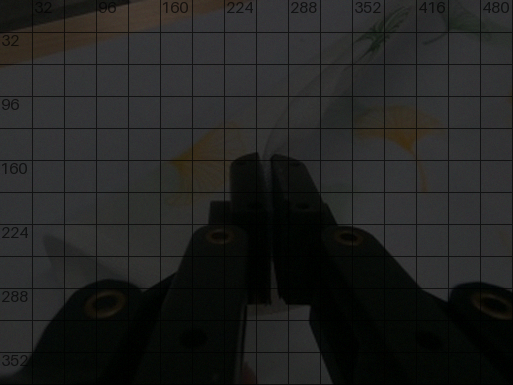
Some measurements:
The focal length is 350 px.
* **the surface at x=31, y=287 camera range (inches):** 6
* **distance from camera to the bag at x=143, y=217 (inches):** 7
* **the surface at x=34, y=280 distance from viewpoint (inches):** 6
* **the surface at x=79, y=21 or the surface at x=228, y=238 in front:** surface at x=228, y=238
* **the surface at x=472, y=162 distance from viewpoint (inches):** 8
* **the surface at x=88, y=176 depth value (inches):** 7
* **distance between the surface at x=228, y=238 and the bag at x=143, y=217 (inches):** 4
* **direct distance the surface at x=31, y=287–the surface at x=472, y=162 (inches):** 9
